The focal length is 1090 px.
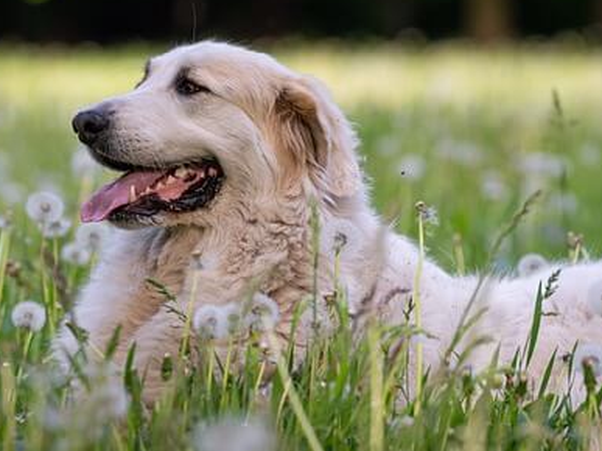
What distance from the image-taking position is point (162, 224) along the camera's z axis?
3.66m

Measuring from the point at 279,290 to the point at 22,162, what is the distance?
5.14 metres

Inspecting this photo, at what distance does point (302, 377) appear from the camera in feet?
9.72

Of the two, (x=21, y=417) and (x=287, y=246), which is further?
(x=287, y=246)

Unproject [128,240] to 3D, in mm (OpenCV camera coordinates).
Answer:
(-614, 52, 3886)

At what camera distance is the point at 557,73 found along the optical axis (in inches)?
584

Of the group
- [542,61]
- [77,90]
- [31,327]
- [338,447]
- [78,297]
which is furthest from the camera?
[542,61]

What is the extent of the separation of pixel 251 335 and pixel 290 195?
2.86ft

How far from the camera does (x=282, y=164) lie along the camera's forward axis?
149 inches

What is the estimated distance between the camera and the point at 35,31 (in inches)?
1573

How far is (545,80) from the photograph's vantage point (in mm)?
13982

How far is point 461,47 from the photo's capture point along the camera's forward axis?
21.1 metres

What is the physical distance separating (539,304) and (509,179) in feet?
15.4

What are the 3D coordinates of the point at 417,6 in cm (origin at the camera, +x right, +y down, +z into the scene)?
(449, -842, 4198)

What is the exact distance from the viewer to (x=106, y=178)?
20.9ft

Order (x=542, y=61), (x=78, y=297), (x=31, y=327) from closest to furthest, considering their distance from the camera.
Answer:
(x=31, y=327), (x=78, y=297), (x=542, y=61)

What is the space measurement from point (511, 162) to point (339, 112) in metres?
4.54

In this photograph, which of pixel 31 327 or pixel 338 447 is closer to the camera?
pixel 338 447

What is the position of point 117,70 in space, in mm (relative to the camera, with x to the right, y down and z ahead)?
(-2534, -2137, 15060)

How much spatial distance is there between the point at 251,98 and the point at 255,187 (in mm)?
336

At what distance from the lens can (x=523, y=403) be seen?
10.5 ft

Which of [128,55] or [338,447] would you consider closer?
[338,447]

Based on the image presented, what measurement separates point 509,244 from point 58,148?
444 centimetres
